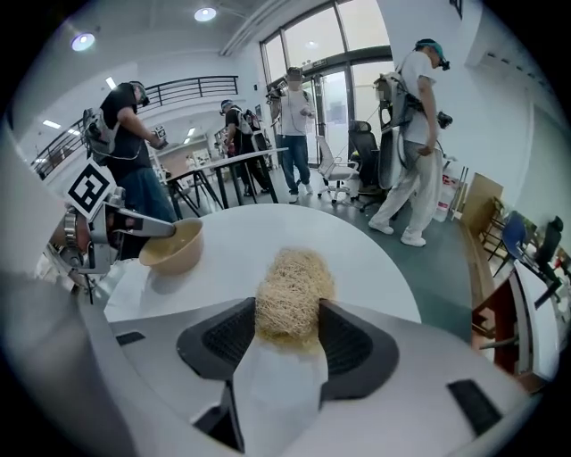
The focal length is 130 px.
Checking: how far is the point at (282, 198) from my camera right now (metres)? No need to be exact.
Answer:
Around 2.06 m
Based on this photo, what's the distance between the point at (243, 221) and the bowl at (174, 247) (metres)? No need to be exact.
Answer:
Around 0.15 m
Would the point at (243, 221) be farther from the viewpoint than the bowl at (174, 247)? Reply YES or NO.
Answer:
YES
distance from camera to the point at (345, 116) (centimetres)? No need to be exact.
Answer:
Around 217 cm
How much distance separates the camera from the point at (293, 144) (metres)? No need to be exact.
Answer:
Around 1.54 m
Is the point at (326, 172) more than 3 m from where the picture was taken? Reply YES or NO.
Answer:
NO
